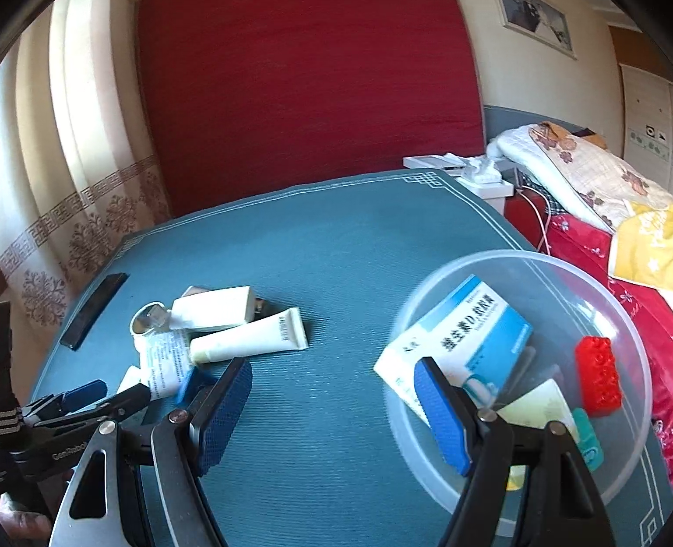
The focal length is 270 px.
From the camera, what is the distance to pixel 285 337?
0.214m

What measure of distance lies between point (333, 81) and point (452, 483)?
133.2 centimetres

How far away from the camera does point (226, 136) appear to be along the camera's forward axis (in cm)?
101.7

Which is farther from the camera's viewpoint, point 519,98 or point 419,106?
point 519,98

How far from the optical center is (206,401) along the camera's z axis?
77 mm

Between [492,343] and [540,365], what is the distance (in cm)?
7.3

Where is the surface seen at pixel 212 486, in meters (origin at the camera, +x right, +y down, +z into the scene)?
(-0.084, 0.143, 0.125)

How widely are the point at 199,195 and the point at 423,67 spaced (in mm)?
1288

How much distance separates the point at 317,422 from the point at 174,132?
129.6 cm

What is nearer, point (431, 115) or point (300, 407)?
point (300, 407)

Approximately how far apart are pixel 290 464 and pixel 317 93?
127.7 centimetres

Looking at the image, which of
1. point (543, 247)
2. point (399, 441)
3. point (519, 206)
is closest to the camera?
point (399, 441)

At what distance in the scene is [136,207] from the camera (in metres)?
0.731

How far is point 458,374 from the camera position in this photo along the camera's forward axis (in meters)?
0.123

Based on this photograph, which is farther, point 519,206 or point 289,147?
point 289,147

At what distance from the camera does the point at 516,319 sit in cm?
16.1

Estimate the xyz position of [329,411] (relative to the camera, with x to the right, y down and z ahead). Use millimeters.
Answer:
(-5, 95, 168)

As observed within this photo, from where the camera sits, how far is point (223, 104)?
0.941m

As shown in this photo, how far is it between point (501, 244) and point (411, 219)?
0.130 meters

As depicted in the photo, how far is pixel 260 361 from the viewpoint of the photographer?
0.211 metres

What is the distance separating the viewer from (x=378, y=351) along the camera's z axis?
20.5cm

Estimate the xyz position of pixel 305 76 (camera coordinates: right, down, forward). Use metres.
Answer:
(-0.129, -0.879, 0.964)

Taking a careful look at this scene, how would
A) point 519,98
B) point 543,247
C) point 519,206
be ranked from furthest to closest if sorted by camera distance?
1. point 519,98
2. point 543,247
3. point 519,206
